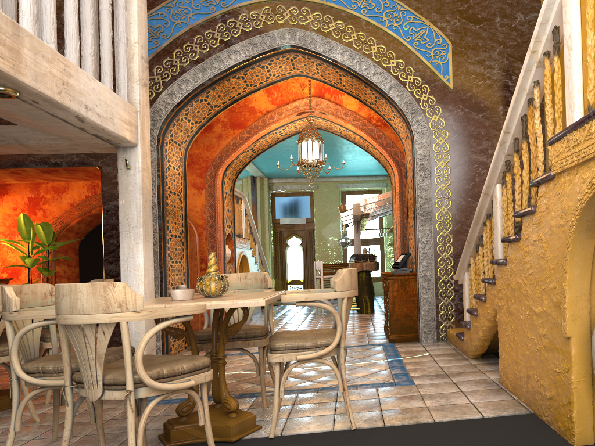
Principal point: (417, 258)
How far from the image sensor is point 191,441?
3461 mm

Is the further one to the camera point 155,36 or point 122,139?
point 155,36

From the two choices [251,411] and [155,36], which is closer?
[251,411]

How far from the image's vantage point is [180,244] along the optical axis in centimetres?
768

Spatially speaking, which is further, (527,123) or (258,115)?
(258,115)

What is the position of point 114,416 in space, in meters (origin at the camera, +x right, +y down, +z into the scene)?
(-2.56, 1.35, 4.23)

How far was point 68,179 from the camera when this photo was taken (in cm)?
763

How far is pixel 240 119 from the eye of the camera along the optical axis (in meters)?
10.2

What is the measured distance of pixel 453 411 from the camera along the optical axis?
3914mm

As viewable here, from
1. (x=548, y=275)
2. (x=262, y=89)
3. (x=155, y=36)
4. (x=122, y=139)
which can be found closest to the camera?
(x=548, y=275)

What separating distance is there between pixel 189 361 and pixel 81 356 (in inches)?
21.4

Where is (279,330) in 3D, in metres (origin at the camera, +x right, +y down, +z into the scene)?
(-2.63, 1.39, 9.57)

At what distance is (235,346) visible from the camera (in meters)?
4.24

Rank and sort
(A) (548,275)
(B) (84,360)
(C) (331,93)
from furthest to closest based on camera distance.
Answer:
(C) (331,93) → (A) (548,275) → (B) (84,360)

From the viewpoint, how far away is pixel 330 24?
23.7ft

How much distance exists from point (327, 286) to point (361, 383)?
41.9 ft

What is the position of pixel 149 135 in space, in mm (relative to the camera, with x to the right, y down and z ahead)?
(-2782, -1270, 5112)

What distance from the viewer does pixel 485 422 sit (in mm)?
3659

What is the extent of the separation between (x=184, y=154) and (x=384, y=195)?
191 inches

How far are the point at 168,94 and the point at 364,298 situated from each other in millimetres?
6482

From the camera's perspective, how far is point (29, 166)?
6720 mm

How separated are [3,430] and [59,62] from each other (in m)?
2.91

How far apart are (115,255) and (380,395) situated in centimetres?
468
